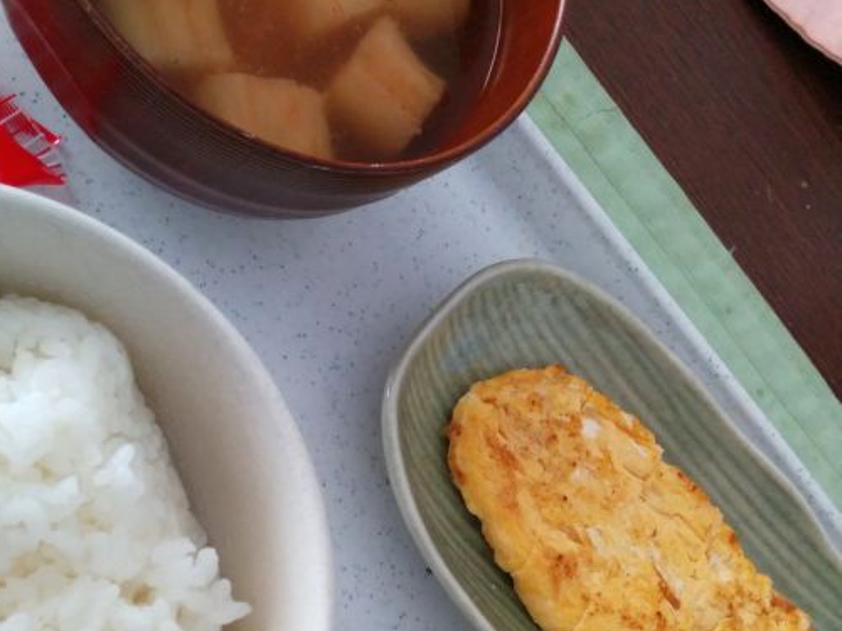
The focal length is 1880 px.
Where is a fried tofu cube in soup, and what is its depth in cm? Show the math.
Pixel: (383, 93)
Edge pixels: (374, 157), (394, 21)
Span in pixels = √((394 − 374)² + (157 − 21)²) = 137 px
True span ≈ 2.7 cm
Distance = focal length × true span ÷ span in pixels = 1880 × 2.7 ÷ 137 = 37.1 cm
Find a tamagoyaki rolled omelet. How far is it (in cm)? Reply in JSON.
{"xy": [634, 566], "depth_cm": 41.0}
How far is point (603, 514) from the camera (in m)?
0.41
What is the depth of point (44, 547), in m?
0.30
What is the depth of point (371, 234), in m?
0.40
